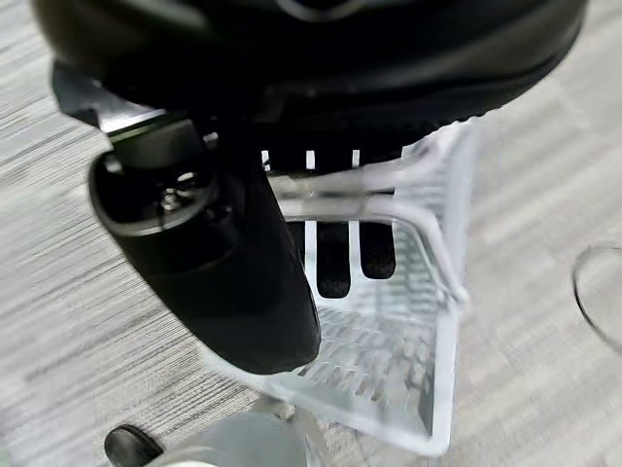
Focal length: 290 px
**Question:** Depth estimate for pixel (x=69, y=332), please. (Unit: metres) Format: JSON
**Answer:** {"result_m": 0.576}

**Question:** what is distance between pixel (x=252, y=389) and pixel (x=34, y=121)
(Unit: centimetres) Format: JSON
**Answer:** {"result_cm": 76.4}

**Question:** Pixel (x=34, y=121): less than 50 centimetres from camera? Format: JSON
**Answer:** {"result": false}

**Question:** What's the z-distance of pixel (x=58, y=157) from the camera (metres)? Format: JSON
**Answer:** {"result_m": 0.647}

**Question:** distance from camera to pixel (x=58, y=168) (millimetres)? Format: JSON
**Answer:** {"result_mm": 642}

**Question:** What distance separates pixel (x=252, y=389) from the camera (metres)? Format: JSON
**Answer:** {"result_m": 0.559}

